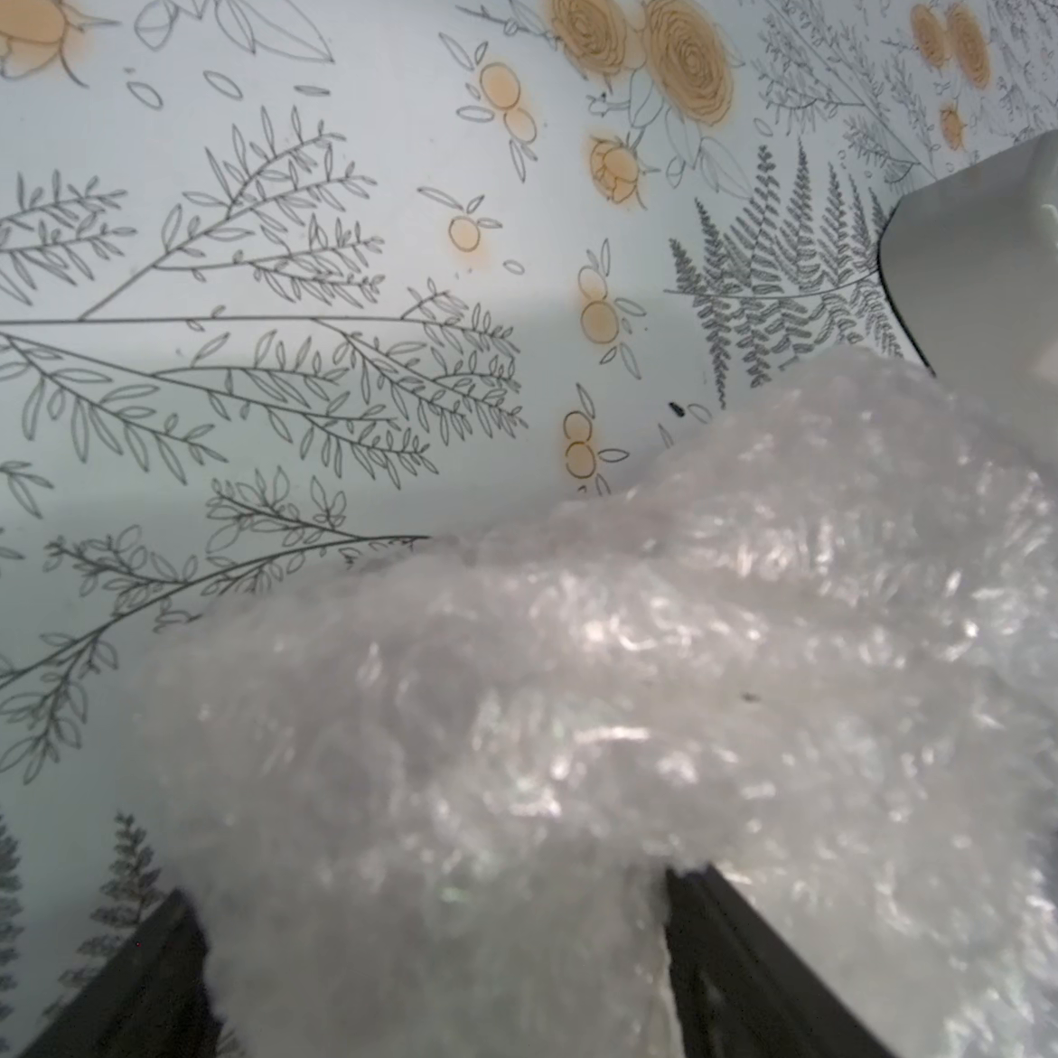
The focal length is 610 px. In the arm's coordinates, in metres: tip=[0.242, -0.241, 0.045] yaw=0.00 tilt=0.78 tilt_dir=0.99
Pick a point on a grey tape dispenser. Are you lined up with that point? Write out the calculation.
Grey tape dispenser: at (974, 257)
Where the gripper would land if lowered vertically: (375, 829)
Error right in the image ≈ 0.206 m
Error up in the image ≈ 0.157 m
Image right, in the arm's axes = (cos(yaw), sin(yaw)) = (cos(0.00), sin(0.00)) = (1.000, 0.000)
Image up, in the arm's axes = (-sin(yaw), cos(yaw)) = (0.000, 1.000)
Move = error right × image right + error up × image up = 0.206 × (1.000, 0.000) + 0.157 × (0.000, 1.000) = (0.206, 0.157) m
Target = tip + move = (0.242, -0.241) + (0.206, 0.157) = (0.448, -0.084) m
Distance to move = √(0.206² + 0.157²) = 0.259 m
Lined up (within 0.02 m)? 0.259 ≥ 0.02, so no
